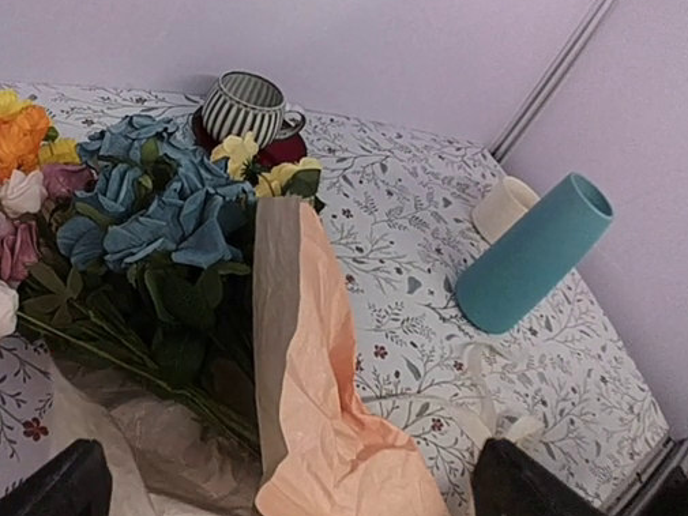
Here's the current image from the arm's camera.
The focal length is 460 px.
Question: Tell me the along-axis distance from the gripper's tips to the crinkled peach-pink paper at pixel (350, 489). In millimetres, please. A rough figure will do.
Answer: 124 millimetres.

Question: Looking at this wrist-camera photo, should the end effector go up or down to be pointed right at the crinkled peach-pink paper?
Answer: Down.

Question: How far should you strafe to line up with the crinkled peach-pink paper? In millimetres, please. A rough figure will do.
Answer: Right by 41 millimetres.

